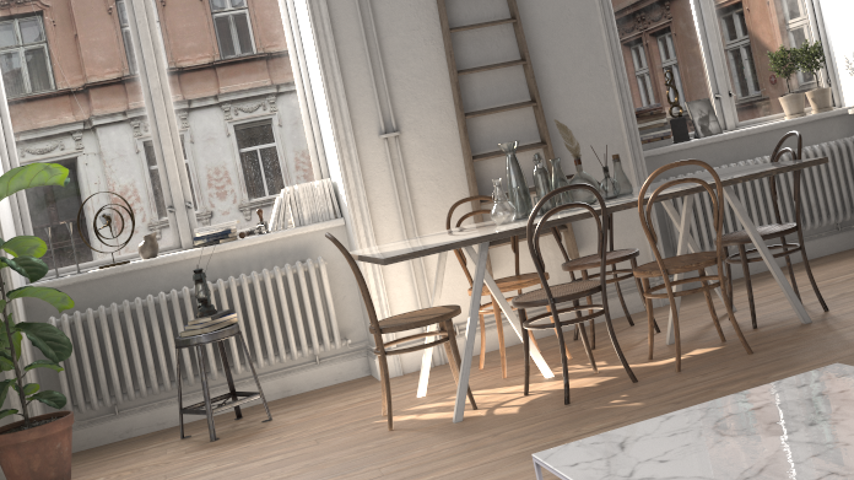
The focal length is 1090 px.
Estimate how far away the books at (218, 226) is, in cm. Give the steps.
Edges: (194, 229), (238, 226)
Physical size: about 25.6 cm
Size in the image = sqrt((238 - 194)^2 + (229 - 226)^2) = 44 px
Depth = focal length * physical size / size in the image = 1090 * 25.6 / 44 = 634.2 cm
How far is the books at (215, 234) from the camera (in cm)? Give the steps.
Edges: (193, 237), (238, 232)
Physical size: about 26.4 cm
Size in the image = sqrt((238 - 193)^2 + (237 - 232)^2) = 45 px
Depth = focal length * physical size / size in the image = 1090 * 26.4 / 45 = 639.5 cm
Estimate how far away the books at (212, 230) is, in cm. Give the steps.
Edges: (194, 233), (236, 228)
Physical size: about 24.5 cm
Size in the image = sqrt((236 - 194)^2 + (233 - 228)^2) = 42 px
Depth = focal length * physical size / size in the image = 1090 * 24.5 / 42 = 635.8 cm
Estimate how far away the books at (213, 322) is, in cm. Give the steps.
Edges: (181, 330), (237, 317)
Physical size: about 30.6 cm
Size in the image = sqrt((237 - 181)^2 + (330 - 317)^2) = 57 px
Depth = focal length * physical size / size in the image = 1090 * 30.6 / 57 = 585.2 cm
